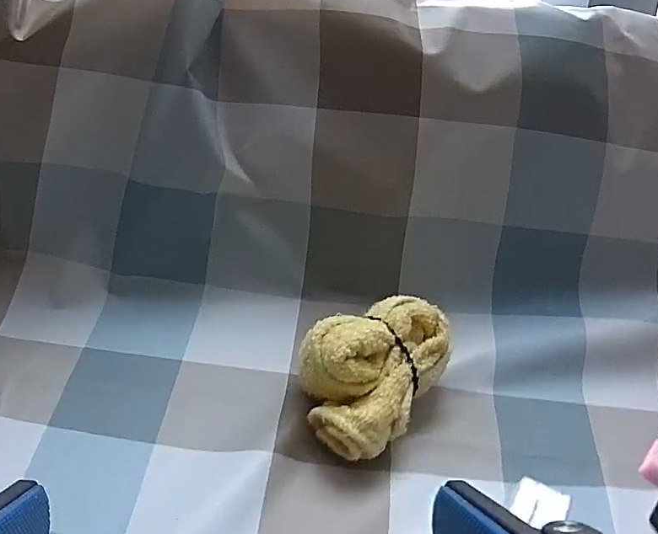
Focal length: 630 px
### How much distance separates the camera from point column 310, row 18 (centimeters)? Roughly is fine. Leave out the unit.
38

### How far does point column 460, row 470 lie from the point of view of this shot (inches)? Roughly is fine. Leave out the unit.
13

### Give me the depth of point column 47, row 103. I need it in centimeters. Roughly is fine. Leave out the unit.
37

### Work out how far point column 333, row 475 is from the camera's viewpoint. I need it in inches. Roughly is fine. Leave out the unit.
12

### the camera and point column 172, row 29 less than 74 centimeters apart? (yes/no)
yes

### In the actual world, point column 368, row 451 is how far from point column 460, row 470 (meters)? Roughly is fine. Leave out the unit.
0.06

